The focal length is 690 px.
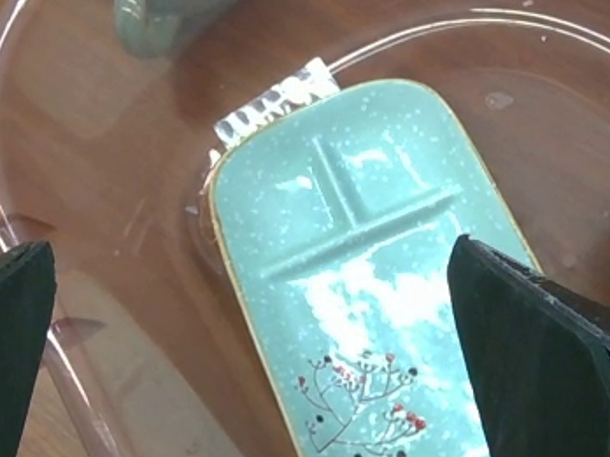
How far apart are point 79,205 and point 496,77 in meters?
0.23

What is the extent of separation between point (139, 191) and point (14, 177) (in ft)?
0.39

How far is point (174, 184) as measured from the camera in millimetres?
394

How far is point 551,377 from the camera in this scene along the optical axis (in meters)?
0.10

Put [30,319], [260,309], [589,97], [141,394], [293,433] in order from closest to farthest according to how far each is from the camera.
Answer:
[30,319], [141,394], [293,433], [260,309], [589,97]

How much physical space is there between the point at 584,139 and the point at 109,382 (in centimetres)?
27.2

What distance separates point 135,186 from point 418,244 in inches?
5.82

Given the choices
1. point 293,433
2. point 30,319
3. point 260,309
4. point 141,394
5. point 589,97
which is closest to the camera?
point 30,319

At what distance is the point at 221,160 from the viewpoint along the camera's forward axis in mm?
362

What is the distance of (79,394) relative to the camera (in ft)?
0.69

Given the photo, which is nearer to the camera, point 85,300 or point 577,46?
point 85,300

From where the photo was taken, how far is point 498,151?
0.37 meters

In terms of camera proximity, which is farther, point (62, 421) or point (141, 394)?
point (62, 421)

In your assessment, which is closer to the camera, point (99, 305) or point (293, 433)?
point (99, 305)

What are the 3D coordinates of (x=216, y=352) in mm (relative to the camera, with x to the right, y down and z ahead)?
(-47, 65, 368)

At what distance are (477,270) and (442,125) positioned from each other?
0.754ft

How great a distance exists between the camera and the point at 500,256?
0.14 meters

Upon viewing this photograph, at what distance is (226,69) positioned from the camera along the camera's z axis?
39.5cm

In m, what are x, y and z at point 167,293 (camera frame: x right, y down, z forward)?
(-0.074, 0.034, 0.370)

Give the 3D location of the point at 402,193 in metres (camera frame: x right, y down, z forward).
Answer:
(0.049, -0.018, 0.358)

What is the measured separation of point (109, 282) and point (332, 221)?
5.05 inches

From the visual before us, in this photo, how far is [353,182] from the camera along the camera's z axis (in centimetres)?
36.5

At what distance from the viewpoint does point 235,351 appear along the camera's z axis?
36.5 centimetres
